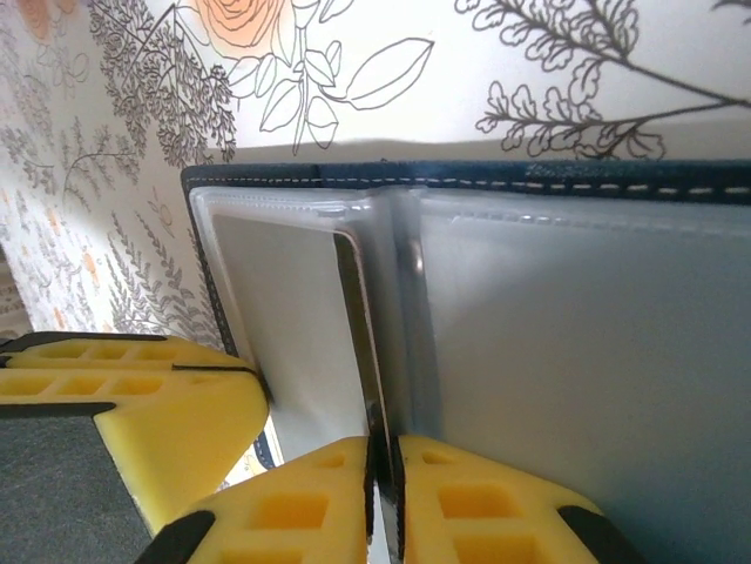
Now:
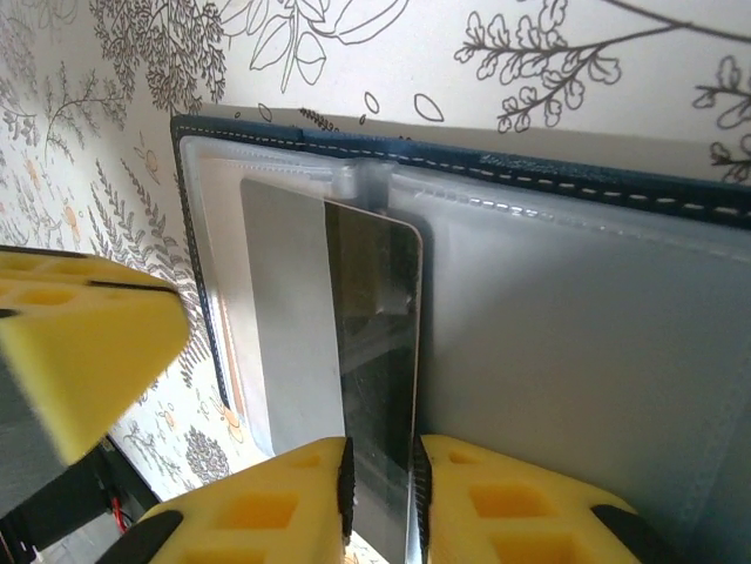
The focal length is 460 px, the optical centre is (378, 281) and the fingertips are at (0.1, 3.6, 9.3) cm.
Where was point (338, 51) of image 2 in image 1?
[351, 116]
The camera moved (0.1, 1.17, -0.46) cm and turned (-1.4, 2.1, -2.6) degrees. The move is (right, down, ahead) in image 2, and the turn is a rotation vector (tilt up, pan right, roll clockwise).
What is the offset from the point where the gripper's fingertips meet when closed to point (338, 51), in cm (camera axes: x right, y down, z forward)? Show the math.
In image 1: (351, 116)
Lens distortion: small
With the camera's turn undone = (351, 116) rotated by (1.4, -2.1, 2.6) degrees = (342, 101)
Parallax in y = 101 − 51 = 50 px
Pixels from centre = 101 − 281 = -180 px
Depth = (focal length × move down − pixels from centre × move ahead) / parallax = (460 × 1.17 − (-180) × (-0.46)) / 50 = (538.2 − 82.8) / 50 = 455.4 / 50 = 9.1 cm
Right of the camera = (x − centre x) × depth / focal length = (338 − 378) × 9.1 / 460 = -0.8 cm
Down from the camera = (y − centre y) × depth / focal length = (51 − 281) × 9.1 / 460 = -4.5 cm
Offset = (right, down, depth) − fingertips = (-0.8, -4.5, 9.1) − (0.1, 3.6, 9.3) = (-0.9, -8.1, -0.2) cm
Would closing now pinch that exact spot? no
